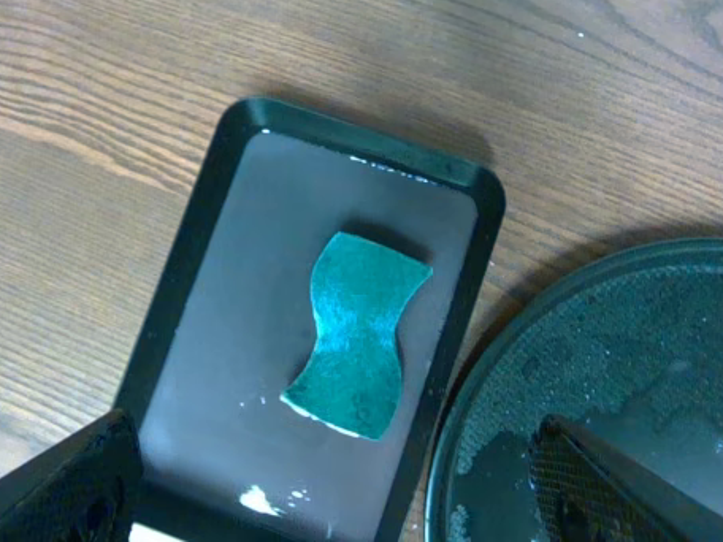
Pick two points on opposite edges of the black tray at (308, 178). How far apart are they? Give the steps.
True size: about 18.8 cm
Opposite edges: (156, 295), (444, 389)
Apparent size = sqrt((444 - 156)^2 + (389 - 295)^2) = 303 px
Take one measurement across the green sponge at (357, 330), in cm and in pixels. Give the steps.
True size: about 11.5 cm
Opposite edges: (333, 427), (379, 244)
Apparent size = sqrt((379 - 333)^2 + (427 - 244)^2) = 189 px
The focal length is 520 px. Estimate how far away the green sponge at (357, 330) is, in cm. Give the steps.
Depth = focal length * true size / apparent size = 520 * 11.5 / 189 = 31.6 cm
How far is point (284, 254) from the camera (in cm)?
35.5
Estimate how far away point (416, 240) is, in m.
0.352
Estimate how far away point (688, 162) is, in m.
0.349
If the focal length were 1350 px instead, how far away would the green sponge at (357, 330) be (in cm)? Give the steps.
Depth = focal length * true size / apparent size = 1350 * 11.5 / 189 = 82.1 cm
